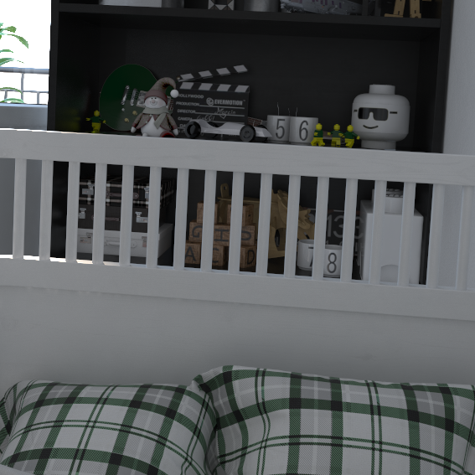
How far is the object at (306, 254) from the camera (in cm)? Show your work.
Edge pixels: (305, 238), (304, 270)
True size ≈ 7.8 cm
Size in pixels = sqrt((305 - 304)^2 + (270 - 238)^2) = 32 px
Focal length ≈ 740 px
Distance from the camera = focal length * true size / size in pixels = 740 * 7.8 / 32 = 180.4 cm
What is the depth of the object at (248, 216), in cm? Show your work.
Edge pixels: (197, 208), (314, 231)
True size ≈ 31.3 cm
Size in pixels = sqrt((314 - 197)^2 + (231 - 208)^2) = 119 px
Distance from the camera = focal length * true size / size in pixels = 740 * 31.3 / 119 = 194.6 cm
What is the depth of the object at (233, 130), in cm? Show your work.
Edge pixels: (185, 128), (270, 133)
True size ≈ 20.9 cm
Size in pixels = sqrt((270 - 185)^2 + (133 - 128)^2) = 85 px
Distance from the camera = focal length * true size / size in pixels = 740 * 20.9 / 85 = 182.0 cm
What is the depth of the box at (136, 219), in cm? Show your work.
Edge pixels: (78, 218), (167, 223)
True size ≈ 23.3 cm
Size in pixels = sqrt((167 - 78)^2 + (223 - 218)^2) = 89 px
Distance from the camera = focal length * true size / size in pixels = 740 * 23.3 / 89 = 193.7 cm
